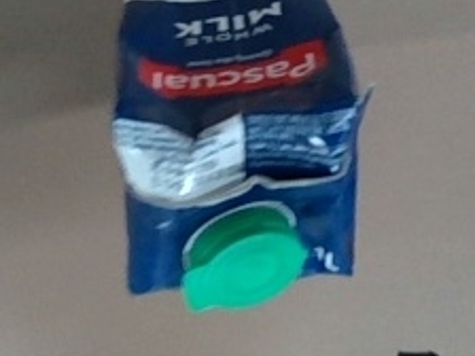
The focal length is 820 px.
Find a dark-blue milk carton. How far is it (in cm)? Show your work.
Location: (238, 109)
Edges: (113, 125), (366, 97)
Size in the image = √((366 - 113)² + (125 - 97)²) = 255 px
Real size ≈ 6.6 cm
Distance from the camera = focal length × real size / size in the image = 820 × 6.6 / 255 = 21.2 cm
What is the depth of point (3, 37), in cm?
42.0
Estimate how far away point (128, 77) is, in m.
0.24
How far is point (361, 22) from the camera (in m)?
0.42
